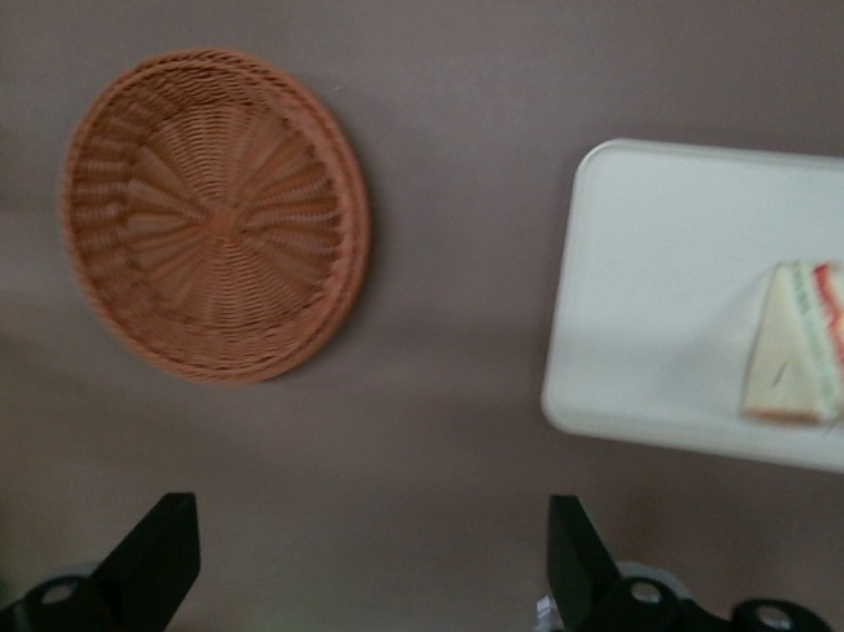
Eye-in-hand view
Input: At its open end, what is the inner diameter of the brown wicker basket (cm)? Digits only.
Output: 27.3
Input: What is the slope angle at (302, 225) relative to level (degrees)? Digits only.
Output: 4
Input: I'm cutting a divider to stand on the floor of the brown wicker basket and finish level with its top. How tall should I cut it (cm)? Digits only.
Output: 4.3
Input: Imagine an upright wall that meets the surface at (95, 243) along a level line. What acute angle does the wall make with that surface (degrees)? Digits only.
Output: 34
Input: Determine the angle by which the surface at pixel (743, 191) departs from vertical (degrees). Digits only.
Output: 90
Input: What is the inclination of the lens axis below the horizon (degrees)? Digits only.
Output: 76
